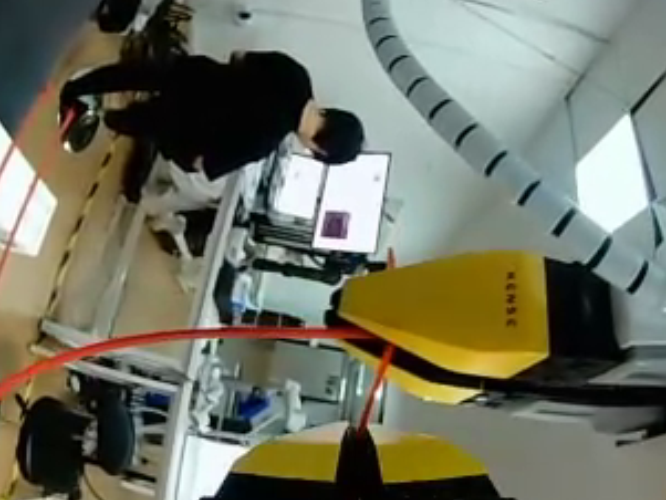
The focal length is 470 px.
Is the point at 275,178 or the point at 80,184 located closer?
the point at 80,184

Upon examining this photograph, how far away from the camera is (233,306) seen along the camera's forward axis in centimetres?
194.9

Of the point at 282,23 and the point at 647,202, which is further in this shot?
the point at 282,23

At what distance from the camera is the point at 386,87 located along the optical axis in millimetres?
3094

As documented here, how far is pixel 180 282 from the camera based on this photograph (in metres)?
3.927

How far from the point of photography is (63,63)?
151.8cm

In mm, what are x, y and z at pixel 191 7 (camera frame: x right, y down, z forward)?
(-901, -1485, 2524)

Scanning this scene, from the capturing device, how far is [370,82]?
10.088 ft

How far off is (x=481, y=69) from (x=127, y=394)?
313.8 centimetres

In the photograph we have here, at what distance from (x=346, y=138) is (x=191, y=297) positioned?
3.170 m

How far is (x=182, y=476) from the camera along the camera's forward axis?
1668 mm

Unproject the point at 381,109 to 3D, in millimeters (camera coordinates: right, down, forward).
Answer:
(355, -1036, 3327)

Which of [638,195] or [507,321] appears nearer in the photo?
[507,321]

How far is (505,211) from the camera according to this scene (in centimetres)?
377.9

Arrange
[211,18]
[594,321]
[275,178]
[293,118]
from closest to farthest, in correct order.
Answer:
[594,321]
[293,118]
[275,178]
[211,18]

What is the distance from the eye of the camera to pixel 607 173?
224.1cm

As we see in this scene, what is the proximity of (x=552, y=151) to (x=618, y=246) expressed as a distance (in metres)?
3.375

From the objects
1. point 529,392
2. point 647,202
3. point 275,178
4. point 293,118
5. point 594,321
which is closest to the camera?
point 594,321

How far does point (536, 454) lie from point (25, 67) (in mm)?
2949

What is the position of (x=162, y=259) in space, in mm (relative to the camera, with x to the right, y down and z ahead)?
(-1306, 86, 3414)

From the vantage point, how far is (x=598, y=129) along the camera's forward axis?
2.403 metres

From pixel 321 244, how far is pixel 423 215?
259.5cm

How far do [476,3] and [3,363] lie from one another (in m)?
2.928
